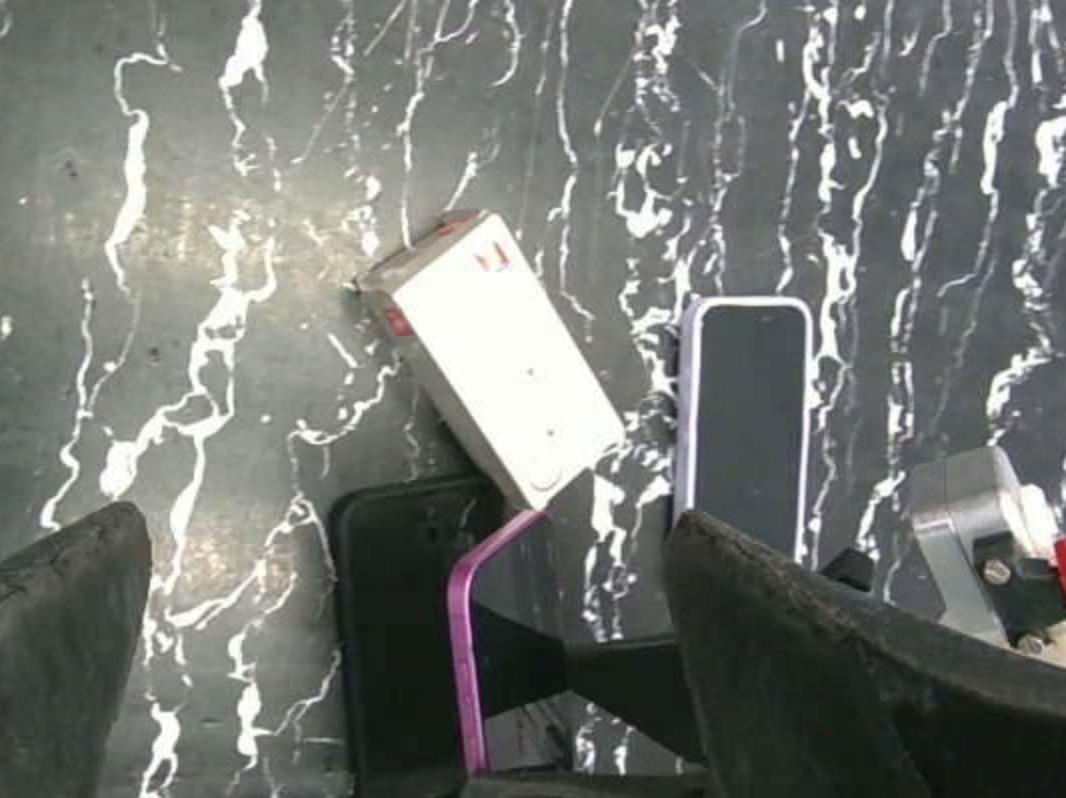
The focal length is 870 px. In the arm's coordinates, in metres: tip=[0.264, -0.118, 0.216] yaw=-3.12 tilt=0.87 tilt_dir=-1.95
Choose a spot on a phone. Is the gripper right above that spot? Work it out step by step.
Phone: at (743, 431)
Spot straight below the gripper: (193, 424)
Offset right in the picture: about 0.263 m
Offset up in the picture: about -0.012 m
Picture right, in the arm's axes = (cos(yaw), sin(yaw)) = (cos(-3.12), sin(-3.12)) = (-1.000, -0.022)
Picture up, in the arm's axes = (-sin(yaw), cos(yaw)) = (0.022, -1.000)
Move = offset right * picture right + offset up * picture up = 0.263 * (-1.000, -0.022) + (-0.012) * (0.022, -1.000) = (-0.263, 0.006) m
Target = tip + move = (0.264, -0.118) + (-0.263, 0.006) = (0.001, -0.112) m
Distance to move = sqrt((-0.263)^2 + 0.006^2) = 0.263 m
Lined up (within 0.02 m)? 0.263 >= 0.02, so no
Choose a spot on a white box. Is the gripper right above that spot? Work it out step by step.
White box: at (461, 301)
Spot straight below the gripper: (193, 424)
Offset right in the picture: about 0.095 m
Offset up in the picture: about 0.047 m
Picture right, in the arm's axes = (cos(yaw), sin(yaw)) = (cos(-3.12), sin(-3.12)) = (-1.000, -0.022)
Picture up, in the arm's axes = (-sin(yaw), cos(yaw)) = (0.022, -1.000)
Move = offset right * picture right + offset up * picture up = 0.095 * (-1.000, -0.022) + 0.047 * (0.022, -1.000) = (-0.094, -0.049) m
Target = tip + move = (0.264, -0.118) + (-0.094, -0.049) = (0.170, -0.167) m
Distance to move = sqrt((-0.094)^2 + (-0.049)^2) = 0.106 m
Lined up (within 0.02 m)? 0.106 >= 0.02, so no
